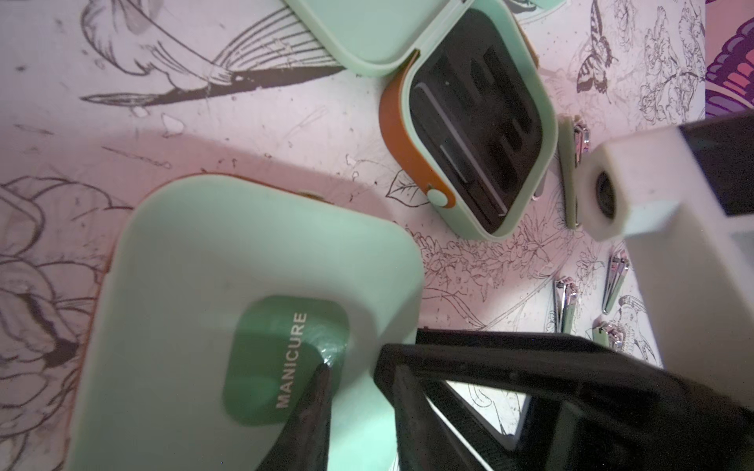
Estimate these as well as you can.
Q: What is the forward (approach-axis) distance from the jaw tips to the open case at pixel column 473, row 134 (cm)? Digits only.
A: 9.4
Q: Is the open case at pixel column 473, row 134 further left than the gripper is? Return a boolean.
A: False
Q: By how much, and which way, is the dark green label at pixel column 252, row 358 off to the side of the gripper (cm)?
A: 3.5 to the left
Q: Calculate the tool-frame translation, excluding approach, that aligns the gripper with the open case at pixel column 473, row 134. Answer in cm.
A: 6.2 to the right; 6.6 up
